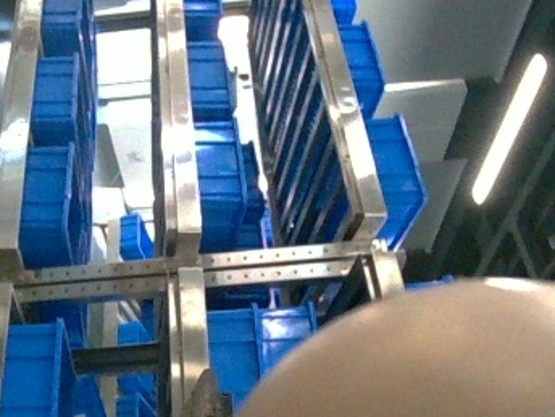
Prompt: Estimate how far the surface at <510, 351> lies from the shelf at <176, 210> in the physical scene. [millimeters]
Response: It's about 1862 mm.

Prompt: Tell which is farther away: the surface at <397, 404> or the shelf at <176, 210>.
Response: The shelf at <176, 210> lies farther out.

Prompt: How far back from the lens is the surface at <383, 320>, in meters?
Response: I'd estimate 0.078 m.

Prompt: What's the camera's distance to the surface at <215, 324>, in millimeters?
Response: 1771 mm, roughly.

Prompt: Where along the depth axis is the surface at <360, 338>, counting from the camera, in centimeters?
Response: Approximately 7.6 cm.

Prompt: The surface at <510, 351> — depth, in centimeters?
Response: It's about 7.0 cm away.

